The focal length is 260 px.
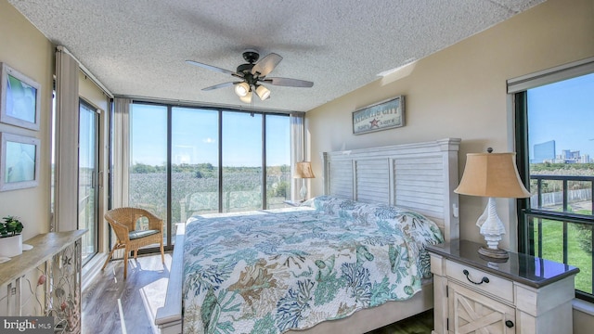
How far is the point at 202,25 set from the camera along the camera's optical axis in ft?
6.83

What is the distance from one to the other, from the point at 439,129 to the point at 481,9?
1.07 meters

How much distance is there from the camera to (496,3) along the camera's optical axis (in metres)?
1.85

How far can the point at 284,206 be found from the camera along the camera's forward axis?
521 centimetres

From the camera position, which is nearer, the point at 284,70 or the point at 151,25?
the point at 151,25

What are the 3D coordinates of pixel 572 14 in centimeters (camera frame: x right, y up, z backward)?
(184, 102, -173)

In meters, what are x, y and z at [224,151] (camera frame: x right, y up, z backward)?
(-1.36, 0.29, -4.81)

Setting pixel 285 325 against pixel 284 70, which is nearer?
pixel 285 325

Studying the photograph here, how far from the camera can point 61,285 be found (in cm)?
212

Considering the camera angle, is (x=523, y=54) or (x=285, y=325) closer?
(x=285, y=325)

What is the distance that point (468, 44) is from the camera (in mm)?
2342

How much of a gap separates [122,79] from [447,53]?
3774 millimetres

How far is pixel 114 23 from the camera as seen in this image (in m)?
2.05

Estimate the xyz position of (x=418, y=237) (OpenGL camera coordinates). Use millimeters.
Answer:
(1048, -606, -2234)

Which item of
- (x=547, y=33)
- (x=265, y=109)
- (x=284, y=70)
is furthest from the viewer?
(x=265, y=109)

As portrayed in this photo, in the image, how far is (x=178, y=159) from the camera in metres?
4.48

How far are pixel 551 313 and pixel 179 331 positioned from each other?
7.12 feet

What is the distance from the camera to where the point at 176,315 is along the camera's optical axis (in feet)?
4.56

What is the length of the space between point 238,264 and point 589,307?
2.30 metres

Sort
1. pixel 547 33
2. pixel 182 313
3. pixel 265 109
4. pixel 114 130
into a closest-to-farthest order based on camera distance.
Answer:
pixel 182 313 < pixel 547 33 < pixel 114 130 < pixel 265 109

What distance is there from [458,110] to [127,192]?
15.1ft

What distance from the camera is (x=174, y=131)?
14.6 feet

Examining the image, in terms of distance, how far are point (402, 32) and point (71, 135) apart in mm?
3215
